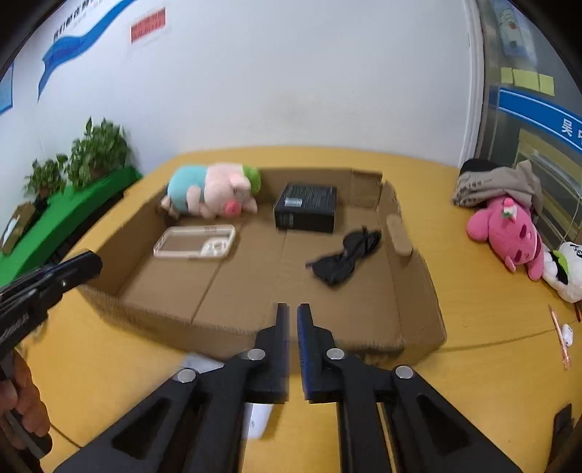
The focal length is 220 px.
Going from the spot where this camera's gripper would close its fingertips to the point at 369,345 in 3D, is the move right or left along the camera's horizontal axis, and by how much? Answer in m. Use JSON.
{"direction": "right", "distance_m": 0.058}

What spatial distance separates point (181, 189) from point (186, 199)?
0.021 meters

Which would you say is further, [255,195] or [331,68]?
[331,68]

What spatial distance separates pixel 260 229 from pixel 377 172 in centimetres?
24.5

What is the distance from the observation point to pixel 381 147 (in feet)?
2.478

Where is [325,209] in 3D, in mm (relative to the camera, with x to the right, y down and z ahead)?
(59, -70, 350)

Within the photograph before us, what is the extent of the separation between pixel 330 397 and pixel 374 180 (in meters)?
0.409

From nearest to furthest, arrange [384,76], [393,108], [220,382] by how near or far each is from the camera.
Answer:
1. [220,382]
2. [384,76]
3. [393,108]

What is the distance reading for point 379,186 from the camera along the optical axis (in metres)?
0.399

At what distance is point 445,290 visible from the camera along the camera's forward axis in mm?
273

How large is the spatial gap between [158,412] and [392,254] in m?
0.327

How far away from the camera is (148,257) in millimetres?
352

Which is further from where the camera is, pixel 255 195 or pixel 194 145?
pixel 194 145

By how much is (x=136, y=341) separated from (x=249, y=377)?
0.263 m

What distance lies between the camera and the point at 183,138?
85.2cm

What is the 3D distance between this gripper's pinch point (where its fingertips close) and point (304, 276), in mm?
178

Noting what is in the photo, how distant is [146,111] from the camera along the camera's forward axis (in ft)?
2.489

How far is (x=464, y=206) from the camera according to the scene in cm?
45.3

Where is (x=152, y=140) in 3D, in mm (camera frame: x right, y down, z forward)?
(-678, -561, 869)

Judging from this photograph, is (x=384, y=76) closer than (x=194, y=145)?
Yes

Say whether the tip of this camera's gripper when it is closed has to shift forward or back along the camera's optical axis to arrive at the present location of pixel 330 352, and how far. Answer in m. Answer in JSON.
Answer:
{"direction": "back", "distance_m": 0.050}

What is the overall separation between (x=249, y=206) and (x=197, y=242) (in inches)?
4.99

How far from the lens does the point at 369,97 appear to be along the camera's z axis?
633mm

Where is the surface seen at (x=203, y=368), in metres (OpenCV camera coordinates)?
(-0.088, 0.121, 0.200)

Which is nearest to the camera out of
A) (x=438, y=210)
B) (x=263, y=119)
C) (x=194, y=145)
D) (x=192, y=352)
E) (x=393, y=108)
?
(x=192, y=352)

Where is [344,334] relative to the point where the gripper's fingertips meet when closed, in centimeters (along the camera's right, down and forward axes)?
(6.2, 5.6, 10.7)

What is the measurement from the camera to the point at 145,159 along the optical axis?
3.108 feet
